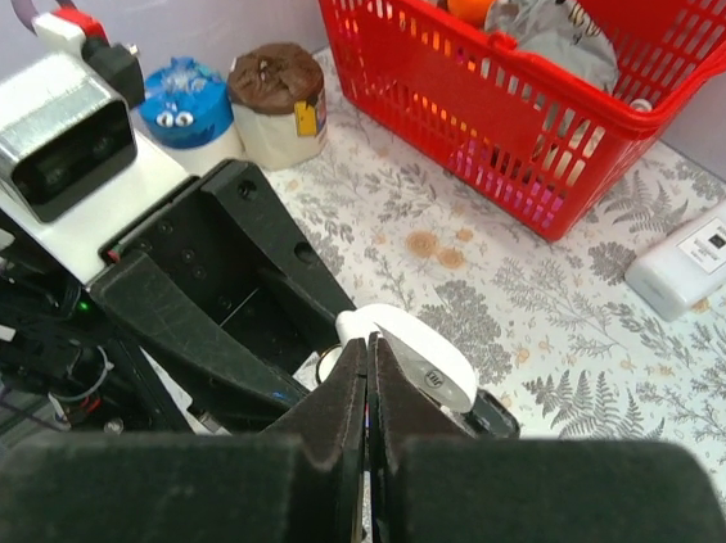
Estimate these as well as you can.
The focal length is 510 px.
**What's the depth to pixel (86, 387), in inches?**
Approximately 20.3 inches

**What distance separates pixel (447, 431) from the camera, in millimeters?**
Approximately 79 millimeters

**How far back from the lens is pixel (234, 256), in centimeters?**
Approximately 21.1 centimeters

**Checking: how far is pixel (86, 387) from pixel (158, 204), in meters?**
Approximately 0.406 meters

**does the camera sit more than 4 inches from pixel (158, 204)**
Yes

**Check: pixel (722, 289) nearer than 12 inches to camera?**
No

